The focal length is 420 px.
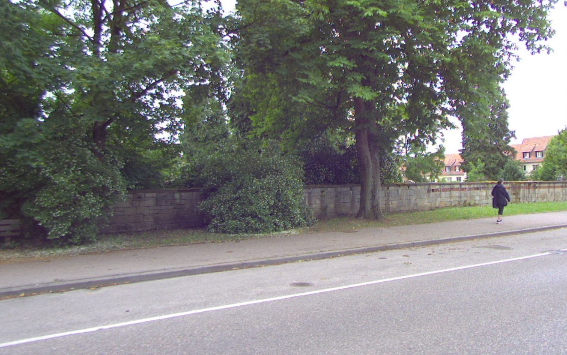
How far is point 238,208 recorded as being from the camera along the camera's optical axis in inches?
500

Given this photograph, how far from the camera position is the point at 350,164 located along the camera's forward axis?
63.2 feet

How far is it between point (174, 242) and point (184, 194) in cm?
423

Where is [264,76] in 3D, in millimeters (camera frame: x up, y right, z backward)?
(3087, -622, -13369)

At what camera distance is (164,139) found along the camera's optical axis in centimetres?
1692

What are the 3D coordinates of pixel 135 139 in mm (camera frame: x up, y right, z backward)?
(1401, -5691, -16178)

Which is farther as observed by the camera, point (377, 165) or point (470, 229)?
point (377, 165)

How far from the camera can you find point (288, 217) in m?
13.9

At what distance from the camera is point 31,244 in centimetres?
1002

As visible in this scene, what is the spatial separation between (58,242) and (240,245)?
450 cm

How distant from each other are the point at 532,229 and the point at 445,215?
360 centimetres

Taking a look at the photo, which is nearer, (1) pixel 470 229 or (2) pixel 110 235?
(2) pixel 110 235

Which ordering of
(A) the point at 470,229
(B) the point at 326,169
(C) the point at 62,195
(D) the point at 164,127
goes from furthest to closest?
(B) the point at 326,169 → (D) the point at 164,127 → (A) the point at 470,229 → (C) the point at 62,195

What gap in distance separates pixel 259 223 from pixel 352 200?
6.68 meters

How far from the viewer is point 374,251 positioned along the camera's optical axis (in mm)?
9635

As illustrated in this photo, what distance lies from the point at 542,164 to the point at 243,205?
1323 inches

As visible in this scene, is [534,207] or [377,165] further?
[534,207]

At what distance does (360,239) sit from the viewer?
35.9ft

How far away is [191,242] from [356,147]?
8.32 metres

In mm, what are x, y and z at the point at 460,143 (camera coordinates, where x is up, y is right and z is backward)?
(4702, 25520, -60896)

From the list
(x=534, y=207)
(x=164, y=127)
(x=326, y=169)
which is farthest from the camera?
(x=534, y=207)

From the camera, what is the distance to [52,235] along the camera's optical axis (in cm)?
1083

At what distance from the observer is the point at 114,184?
418 inches
